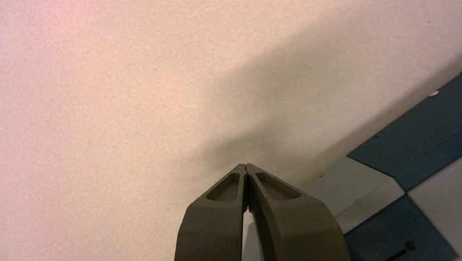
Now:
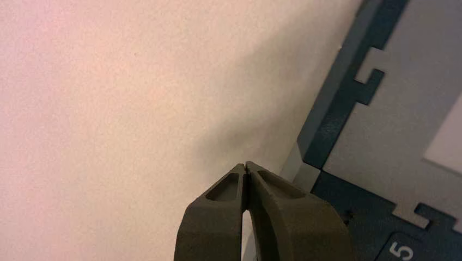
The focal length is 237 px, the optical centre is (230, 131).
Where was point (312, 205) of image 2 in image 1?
on the gripper
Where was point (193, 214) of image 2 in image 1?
on the gripper
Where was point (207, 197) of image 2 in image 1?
on the gripper
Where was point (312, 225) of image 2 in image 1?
on the gripper
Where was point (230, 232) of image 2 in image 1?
on the gripper
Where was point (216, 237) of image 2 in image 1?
on the gripper
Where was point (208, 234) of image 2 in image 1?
on the gripper
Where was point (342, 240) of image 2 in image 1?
on the gripper
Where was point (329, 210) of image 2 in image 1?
on the gripper
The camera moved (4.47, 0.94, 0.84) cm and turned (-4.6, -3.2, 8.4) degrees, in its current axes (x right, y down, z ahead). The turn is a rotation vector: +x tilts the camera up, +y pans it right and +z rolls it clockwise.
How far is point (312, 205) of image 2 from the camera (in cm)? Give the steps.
Match in image 1: it moves with the camera, so can't triangulate
Depth by eye: about 8.3 cm
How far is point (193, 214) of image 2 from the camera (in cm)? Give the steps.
Match in image 1: it moves with the camera, so can't triangulate
Depth by eye: about 7.8 cm
